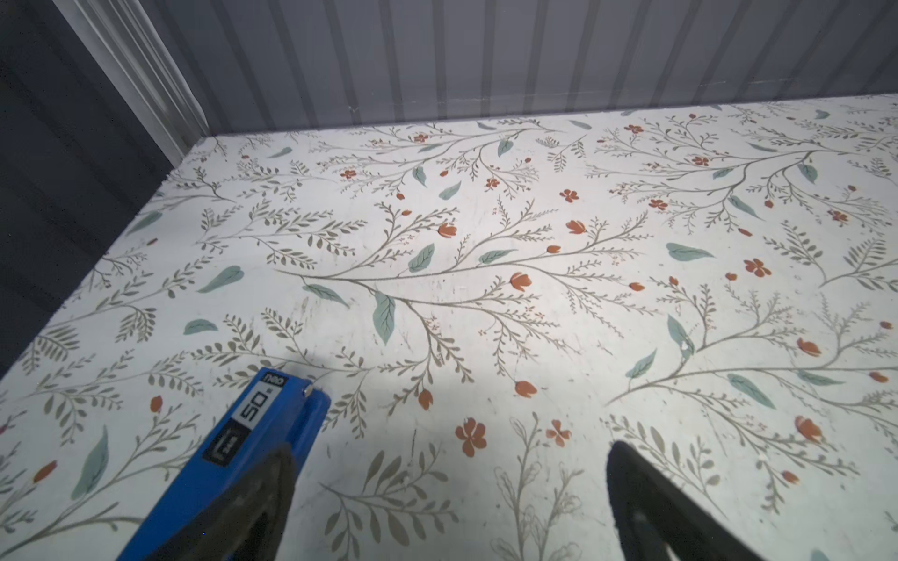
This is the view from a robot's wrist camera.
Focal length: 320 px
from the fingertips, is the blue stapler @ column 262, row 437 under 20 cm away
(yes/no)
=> Yes.
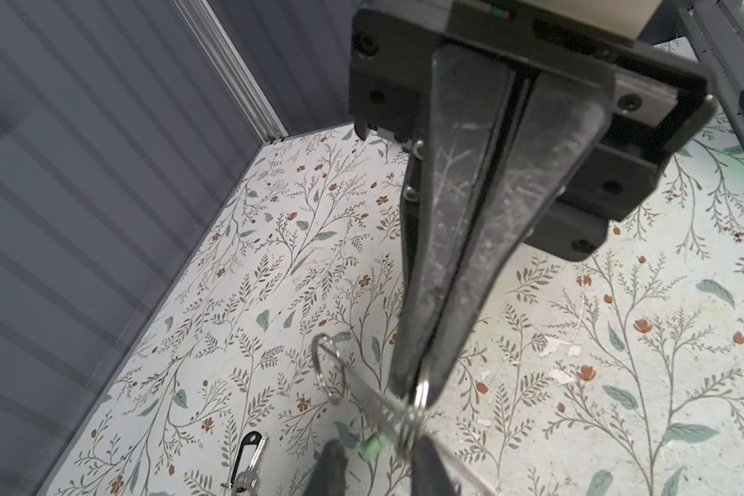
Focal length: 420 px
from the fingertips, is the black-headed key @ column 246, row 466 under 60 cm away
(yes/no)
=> Yes.
